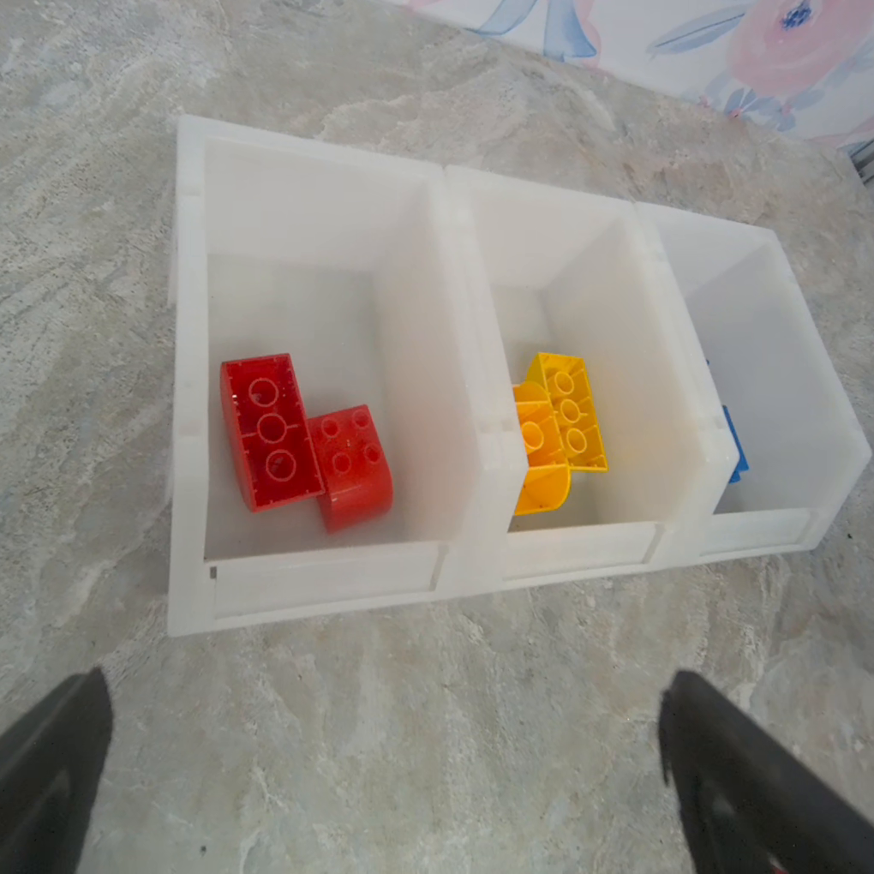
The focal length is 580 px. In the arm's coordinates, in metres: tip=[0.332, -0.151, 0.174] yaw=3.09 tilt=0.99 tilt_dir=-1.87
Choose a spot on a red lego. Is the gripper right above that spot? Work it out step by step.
Red lego: at (354, 464)
Going straight down, the gripper lands at: (231, 702)
Error right in the picture ≈ 0.041 m
Error up in the picture ≈ 0.088 m
Picture right, in the arm's axes = (cos(yaw), sin(yaw)) = (cos(3.09), sin(3.09)) = (-0.999, 0.052)
Picture up, in the arm's axes = (-sin(yaw), cos(yaw)) = (-0.052, -0.999)
Move = error right × picture right + error up × picture up = 0.041 × (-0.999, 0.052) + 0.088 × (-0.052, -0.999) = (-0.046, -0.086) m
Goal = tip + move = (0.332, -0.151) + (-0.046, -0.086) = (0.286, -0.237) m
Distance to move = √((-0.046)² + (-0.086)²) = 0.098 m
Lined up (within 0.02 m)? 0.098 ≥ 0.02, so no
